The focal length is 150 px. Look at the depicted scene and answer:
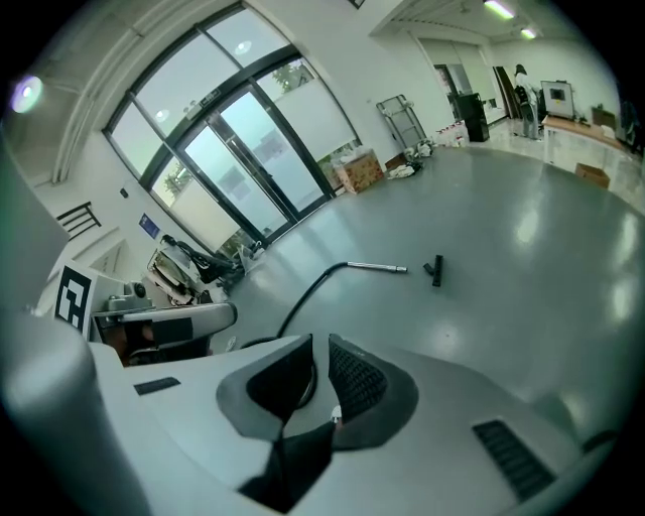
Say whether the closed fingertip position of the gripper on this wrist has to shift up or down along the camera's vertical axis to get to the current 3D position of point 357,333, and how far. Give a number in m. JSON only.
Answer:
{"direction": "down", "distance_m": 0.372}

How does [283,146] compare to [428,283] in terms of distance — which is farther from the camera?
[283,146]

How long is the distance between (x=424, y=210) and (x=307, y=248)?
1344 mm

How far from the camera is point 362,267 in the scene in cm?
117.8

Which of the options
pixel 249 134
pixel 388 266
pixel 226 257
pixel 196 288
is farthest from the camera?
pixel 226 257

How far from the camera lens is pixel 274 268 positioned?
2.01 m

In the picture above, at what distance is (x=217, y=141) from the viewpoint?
1.68 meters

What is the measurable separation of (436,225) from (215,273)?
3035mm

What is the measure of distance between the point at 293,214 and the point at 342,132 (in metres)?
1.65

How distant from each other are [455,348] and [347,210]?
1893 mm

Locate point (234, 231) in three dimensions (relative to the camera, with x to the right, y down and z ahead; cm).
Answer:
(-162.5, -55.3, 252.0)

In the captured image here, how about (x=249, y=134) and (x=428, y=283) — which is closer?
(x=428, y=283)

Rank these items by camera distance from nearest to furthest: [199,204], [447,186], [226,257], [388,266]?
1. [388,266]
2. [447,186]
3. [199,204]
4. [226,257]

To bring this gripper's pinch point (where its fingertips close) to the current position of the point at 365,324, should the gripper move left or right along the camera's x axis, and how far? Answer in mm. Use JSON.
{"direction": "right", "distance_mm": 259}

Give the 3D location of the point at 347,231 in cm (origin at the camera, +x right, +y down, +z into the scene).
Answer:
(26.4, -33.5, 165.3)

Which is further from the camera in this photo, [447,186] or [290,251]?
[290,251]

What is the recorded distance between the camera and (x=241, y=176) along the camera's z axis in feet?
6.82

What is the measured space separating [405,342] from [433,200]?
1307mm

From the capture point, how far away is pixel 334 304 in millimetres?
1080

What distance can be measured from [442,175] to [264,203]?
2.62 metres

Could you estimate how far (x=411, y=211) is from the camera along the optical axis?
1287mm

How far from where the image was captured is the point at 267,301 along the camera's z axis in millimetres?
1563

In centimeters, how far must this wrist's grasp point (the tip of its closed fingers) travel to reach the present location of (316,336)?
98.0

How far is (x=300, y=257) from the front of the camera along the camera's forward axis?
1823 mm

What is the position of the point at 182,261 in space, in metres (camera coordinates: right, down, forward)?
(-2.223, -0.001, 1.904)

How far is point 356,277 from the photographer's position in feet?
3.75

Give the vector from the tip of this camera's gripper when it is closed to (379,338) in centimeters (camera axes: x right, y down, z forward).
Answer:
(31.4, 36.6, 64.7)
